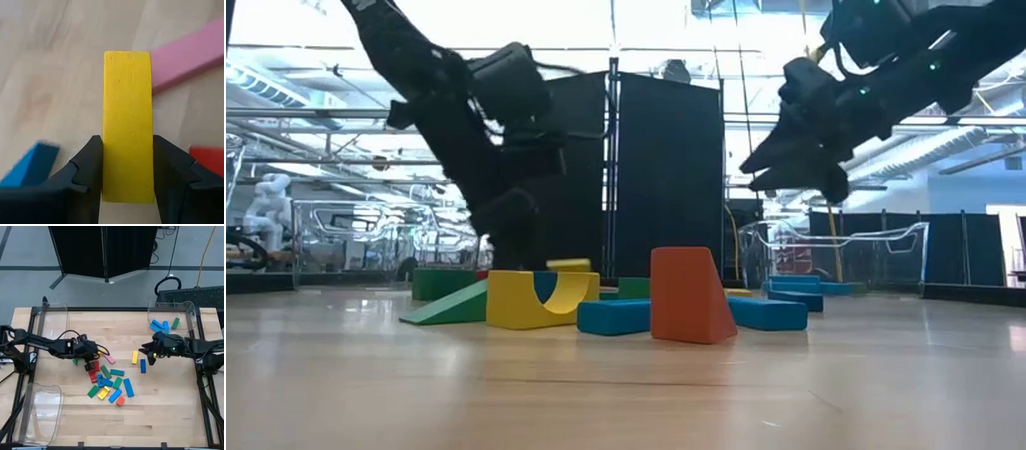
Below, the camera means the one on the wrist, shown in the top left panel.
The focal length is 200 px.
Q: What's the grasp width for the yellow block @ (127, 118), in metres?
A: About 0.024 metres
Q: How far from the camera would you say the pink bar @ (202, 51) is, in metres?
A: About 0.124 metres
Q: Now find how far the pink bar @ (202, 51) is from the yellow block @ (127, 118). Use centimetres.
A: About 6.9 centimetres
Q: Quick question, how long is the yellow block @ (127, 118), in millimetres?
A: About 74 millimetres
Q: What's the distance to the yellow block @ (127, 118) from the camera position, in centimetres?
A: About 9.8 centimetres
